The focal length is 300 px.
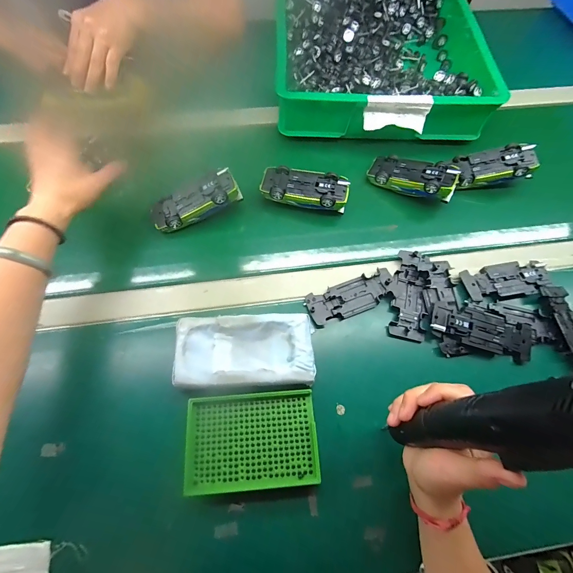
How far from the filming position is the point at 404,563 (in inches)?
11.11

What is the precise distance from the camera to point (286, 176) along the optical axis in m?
0.454

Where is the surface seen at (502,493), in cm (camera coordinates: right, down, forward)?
(32.3, 30.9, 44.3)

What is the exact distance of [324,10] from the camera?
2.001 feet

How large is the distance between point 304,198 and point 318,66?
25.6 centimetres

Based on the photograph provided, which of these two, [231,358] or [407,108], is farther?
[407,108]

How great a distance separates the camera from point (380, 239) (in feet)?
1.650

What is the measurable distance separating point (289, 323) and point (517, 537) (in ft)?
1.457

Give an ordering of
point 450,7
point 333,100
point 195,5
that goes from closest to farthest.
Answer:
point 333,100, point 195,5, point 450,7

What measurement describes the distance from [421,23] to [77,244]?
2.651 feet

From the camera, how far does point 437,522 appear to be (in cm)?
24.8

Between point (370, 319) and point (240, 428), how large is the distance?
21.0cm

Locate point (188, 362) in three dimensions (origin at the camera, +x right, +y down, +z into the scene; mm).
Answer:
(-113, 88, 341)

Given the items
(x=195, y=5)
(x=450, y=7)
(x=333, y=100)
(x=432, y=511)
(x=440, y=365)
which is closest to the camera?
(x=432, y=511)

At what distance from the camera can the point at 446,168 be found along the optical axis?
448 millimetres

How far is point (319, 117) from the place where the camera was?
0.488 m

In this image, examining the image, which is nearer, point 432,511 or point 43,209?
point 432,511

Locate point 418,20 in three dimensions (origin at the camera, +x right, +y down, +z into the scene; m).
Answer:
(0.283, -0.570, 0.633)

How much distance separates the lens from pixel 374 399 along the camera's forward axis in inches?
14.32

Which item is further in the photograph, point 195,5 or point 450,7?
point 450,7

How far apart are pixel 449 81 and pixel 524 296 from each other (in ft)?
1.232

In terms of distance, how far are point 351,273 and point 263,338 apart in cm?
15.4

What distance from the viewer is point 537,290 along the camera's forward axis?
1.315 ft
